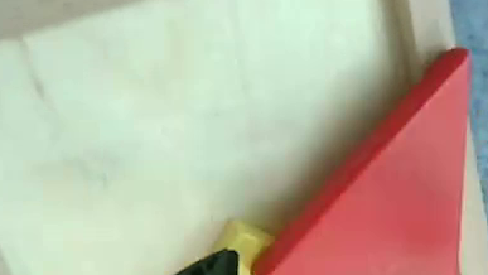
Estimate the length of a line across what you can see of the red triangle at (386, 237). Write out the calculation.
True span: about 4.1 cm
Opposite edges: (280, 233), (459, 241)
Span in the image = sqrt((459 - 280)^2 + (241 - 233)^2) = 179 px
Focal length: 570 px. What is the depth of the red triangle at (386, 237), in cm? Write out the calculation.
Distance from the camera = focal length * true span / span in the image = 570 * 4.1 / 179 = 13.1 cm
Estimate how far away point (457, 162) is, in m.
0.126
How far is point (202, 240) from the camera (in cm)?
13.3
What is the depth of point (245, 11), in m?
0.122
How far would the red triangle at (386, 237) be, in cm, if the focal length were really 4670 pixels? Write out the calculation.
Distance from the camera = focal length * true span / span in the image = 4670 * 4.1 / 179 = 107.0 cm
